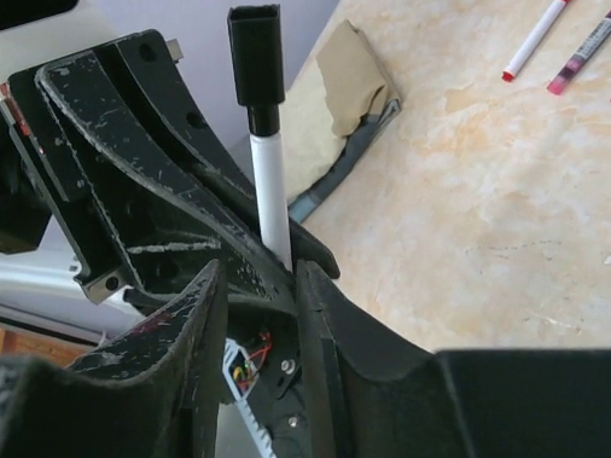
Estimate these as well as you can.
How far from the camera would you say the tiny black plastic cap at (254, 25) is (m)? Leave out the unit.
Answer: 0.114
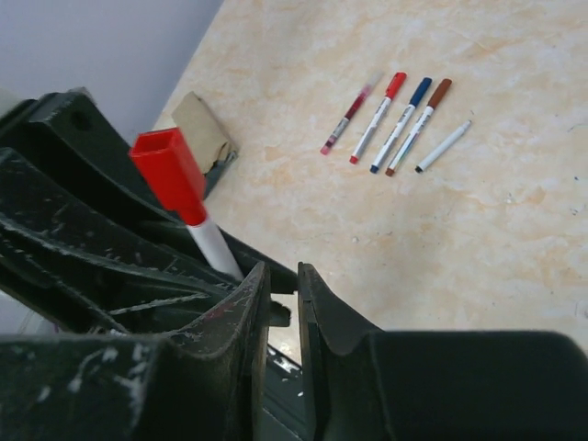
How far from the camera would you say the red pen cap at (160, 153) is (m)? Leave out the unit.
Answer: 0.099
